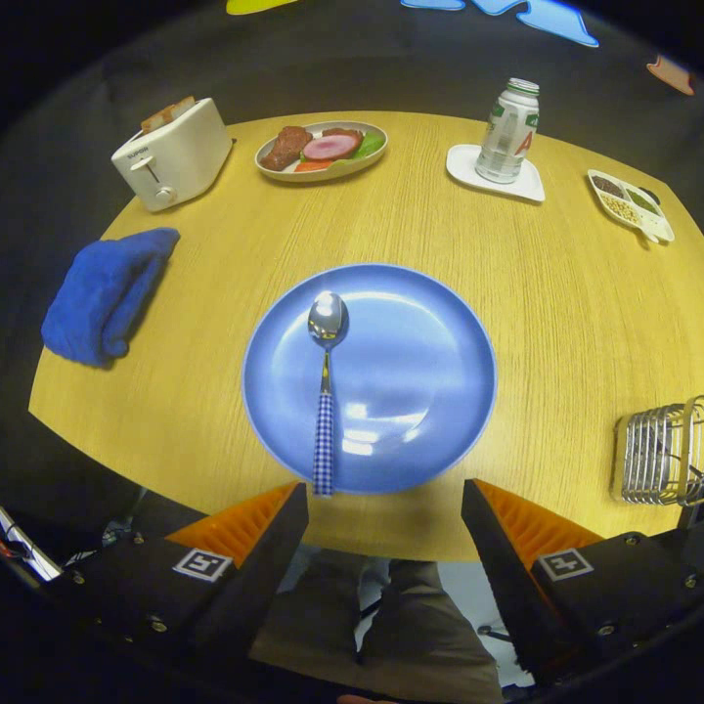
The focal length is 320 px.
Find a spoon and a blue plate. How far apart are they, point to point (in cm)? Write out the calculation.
Spoon: pixel (326, 381), depth ~ 24.4 cm
Blue plate: pixel (432, 381), depth ~ 26.0 cm
Difference in the image plane ~ 8.4 cm
Depth difference = 26.0 - 24.4 = 1.6 cm
Total distance = sqrt(difference in the image plane**2 + depth difference**2) = sqrt(8.4**2 + 1.6**2) = 8.6 cm
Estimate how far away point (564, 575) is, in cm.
5.9
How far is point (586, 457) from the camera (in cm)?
24.2
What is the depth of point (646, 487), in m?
0.184
